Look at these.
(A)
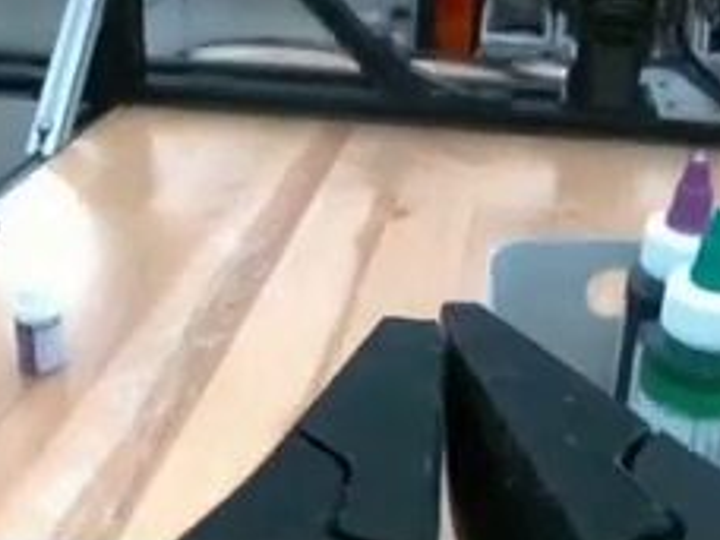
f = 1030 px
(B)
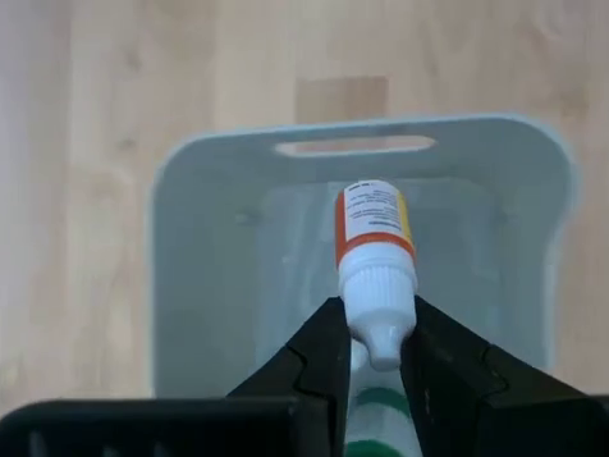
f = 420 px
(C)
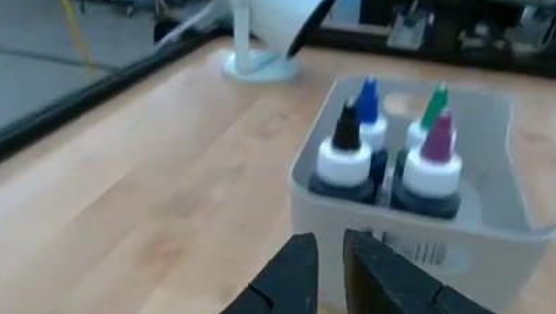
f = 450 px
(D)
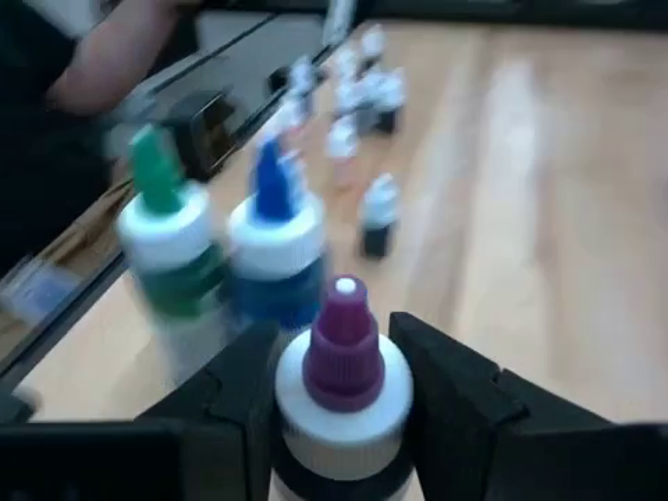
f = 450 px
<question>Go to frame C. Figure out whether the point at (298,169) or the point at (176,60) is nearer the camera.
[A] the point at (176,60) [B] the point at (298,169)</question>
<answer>B</answer>
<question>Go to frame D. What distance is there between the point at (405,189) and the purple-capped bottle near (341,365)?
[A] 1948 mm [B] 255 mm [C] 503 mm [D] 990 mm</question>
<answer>B</answer>
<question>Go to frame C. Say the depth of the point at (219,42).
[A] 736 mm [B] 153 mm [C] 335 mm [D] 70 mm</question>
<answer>A</answer>
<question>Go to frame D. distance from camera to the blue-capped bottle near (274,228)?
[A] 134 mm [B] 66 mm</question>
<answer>A</answer>
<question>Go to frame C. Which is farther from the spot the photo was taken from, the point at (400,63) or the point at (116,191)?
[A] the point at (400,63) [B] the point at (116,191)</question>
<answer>A</answer>
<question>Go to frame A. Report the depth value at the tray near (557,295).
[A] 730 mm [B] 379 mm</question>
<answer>B</answer>
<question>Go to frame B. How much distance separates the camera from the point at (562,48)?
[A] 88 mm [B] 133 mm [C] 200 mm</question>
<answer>C</answer>
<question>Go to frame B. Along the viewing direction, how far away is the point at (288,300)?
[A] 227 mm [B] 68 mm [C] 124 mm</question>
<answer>A</answer>
